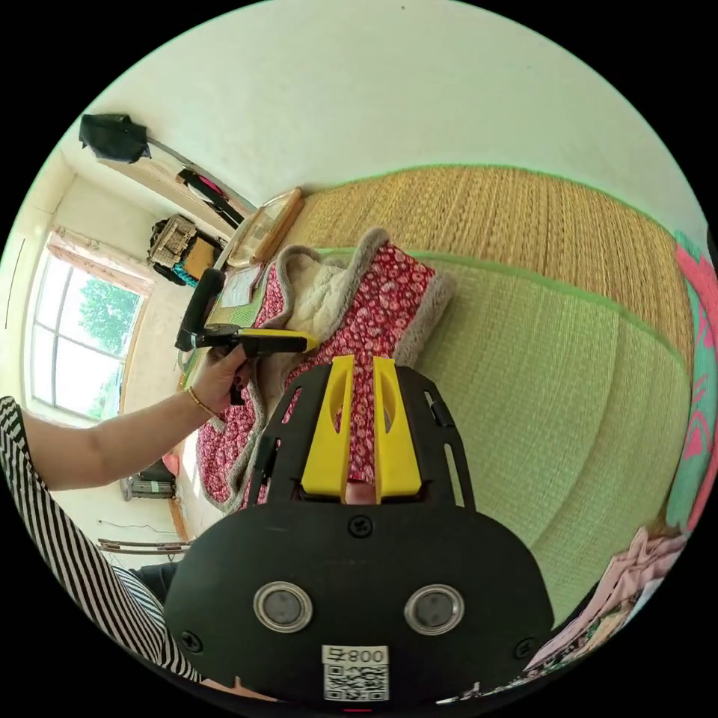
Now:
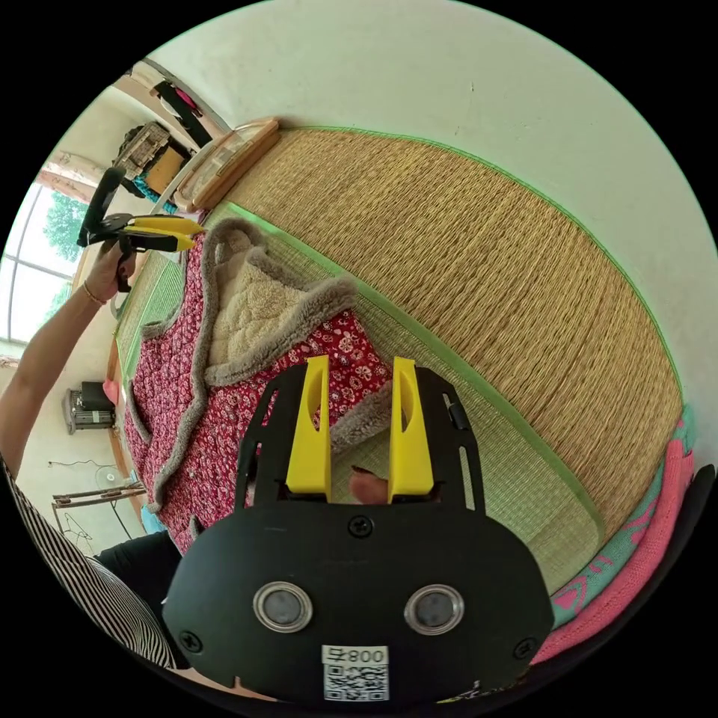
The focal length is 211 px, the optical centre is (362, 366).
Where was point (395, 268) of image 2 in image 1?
[415, 236]
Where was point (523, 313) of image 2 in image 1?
[498, 224]
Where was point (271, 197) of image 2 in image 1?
[317, 235]
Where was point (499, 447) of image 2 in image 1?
[530, 297]
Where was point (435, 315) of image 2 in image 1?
[448, 246]
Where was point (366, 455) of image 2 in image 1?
[438, 340]
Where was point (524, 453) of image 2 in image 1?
[552, 295]
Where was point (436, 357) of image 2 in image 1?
[458, 264]
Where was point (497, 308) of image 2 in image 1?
[482, 228]
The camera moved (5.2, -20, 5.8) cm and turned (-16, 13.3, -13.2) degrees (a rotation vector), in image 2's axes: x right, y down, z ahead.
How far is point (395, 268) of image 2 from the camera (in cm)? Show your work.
Same point in image 1: (415, 236)
Lens distortion: too large to triangulate
Depth by eye ≈ 23.7 cm
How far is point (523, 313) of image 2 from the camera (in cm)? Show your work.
Same point in image 1: (498, 224)
Lens distortion: too large to triangulate
Depth by eye ≈ 19.0 cm
